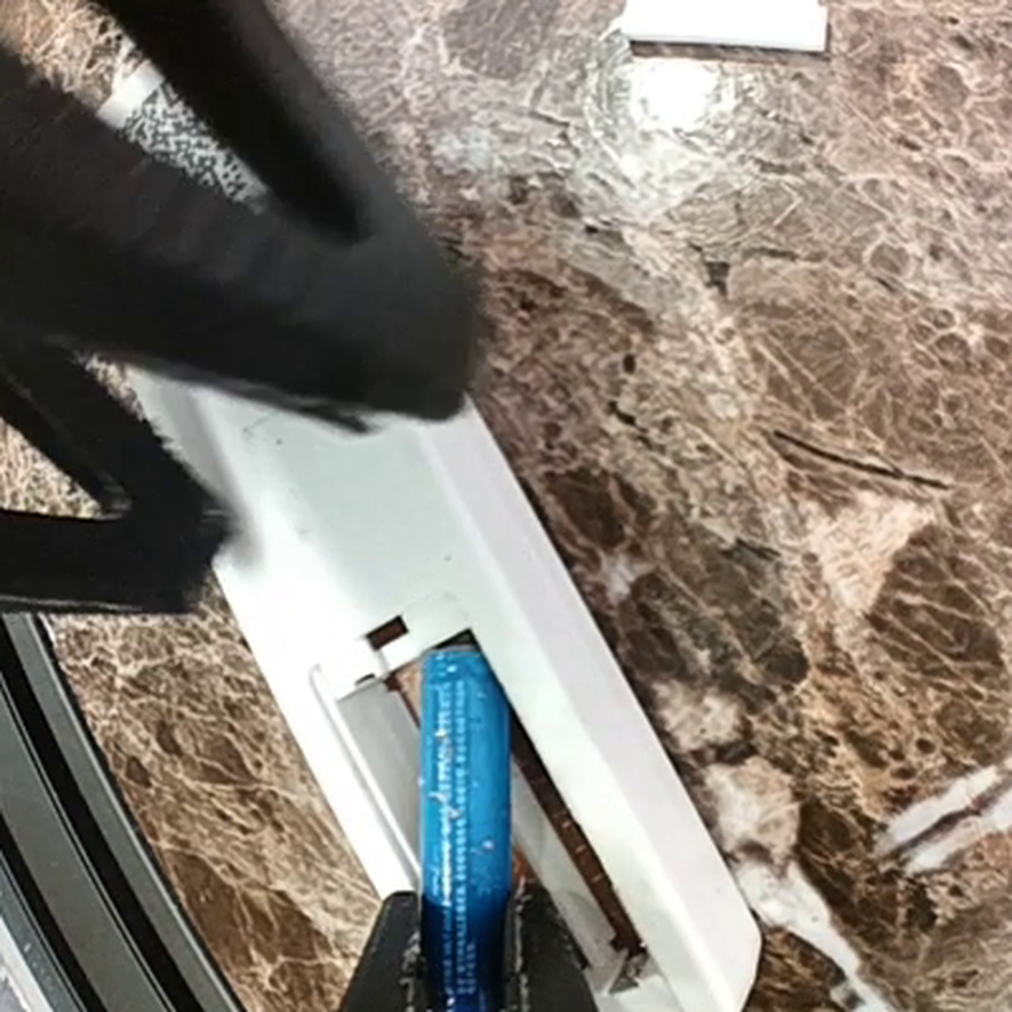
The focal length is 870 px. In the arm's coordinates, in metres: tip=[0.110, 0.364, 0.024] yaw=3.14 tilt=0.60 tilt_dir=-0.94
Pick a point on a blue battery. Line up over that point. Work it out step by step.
Blue battery: at (467, 848)
Spot straight below the gripper: (466, 922)
Offset right in the image ≈ 0.003 m
Offset up in the image ≈ 0.013 m
Image right, in the arm's axes = (cos(yaw), sin(yaw)) = (cos(3.14), sin(3.14)) = (-1.000, 0.002)
Image up, in the arm's axes = (-sin(yaw), cos(yaw)) = (-0.002, -1.000)
Move = offset right * image right + offset up * image up = 0.003 * (-1.000, 0.002) + 0.013 * (-0.002, -1.000) = (-0.003, -0.013) m
New position = tip + move = (0.110, 0.364) + (-0.003, -0.013) = (0.107, 0.351) m
Distance to move = sqrt((-0.003)^2 + (-0.013)^2) = 0.013 m
Already lined up (within 0.02 m)? 0.013 < 0.02, so yes
